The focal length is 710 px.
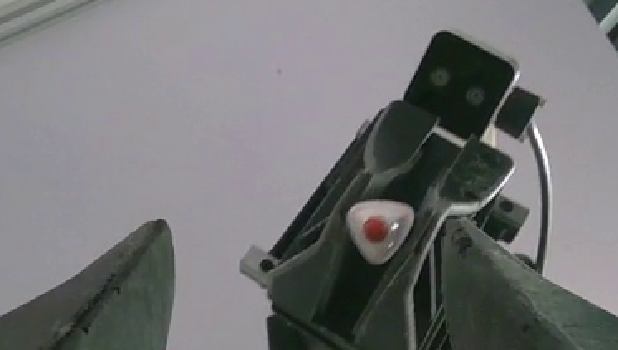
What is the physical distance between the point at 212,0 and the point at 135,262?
0.760m

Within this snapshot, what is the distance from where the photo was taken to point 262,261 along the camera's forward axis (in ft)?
0.875

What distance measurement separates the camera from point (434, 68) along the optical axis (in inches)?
12.76

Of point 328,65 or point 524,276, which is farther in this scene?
point 328,65

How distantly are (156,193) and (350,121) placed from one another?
230 mm

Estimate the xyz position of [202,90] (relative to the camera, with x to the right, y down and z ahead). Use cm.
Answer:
(-12.1, -9.7, 81.2)

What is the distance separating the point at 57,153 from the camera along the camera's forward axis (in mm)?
787

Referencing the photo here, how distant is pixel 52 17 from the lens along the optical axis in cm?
82.6

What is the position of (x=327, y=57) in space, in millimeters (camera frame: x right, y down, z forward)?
(21, -138, 828)

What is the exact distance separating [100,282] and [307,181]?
2.232 ft

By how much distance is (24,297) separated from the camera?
74.6cm

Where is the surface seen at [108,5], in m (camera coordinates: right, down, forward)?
(-0.237, -0.200, 0.835)

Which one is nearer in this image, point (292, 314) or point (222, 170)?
point (292, 314)

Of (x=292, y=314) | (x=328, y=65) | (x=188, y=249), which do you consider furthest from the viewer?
(x=328, y=65)

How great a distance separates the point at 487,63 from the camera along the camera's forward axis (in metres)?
0.319

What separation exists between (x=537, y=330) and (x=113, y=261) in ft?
0.230

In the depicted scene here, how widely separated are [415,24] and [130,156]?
0.366 meters

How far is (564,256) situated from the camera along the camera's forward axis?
0.774 m

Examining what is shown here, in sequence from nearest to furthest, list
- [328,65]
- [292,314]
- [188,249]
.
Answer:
[292,314]
[188,249]
[328,65]

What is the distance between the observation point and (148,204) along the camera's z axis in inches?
30.56

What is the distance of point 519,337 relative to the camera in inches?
3.60

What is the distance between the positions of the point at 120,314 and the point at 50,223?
0.708 metres

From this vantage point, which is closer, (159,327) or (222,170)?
(159,327)
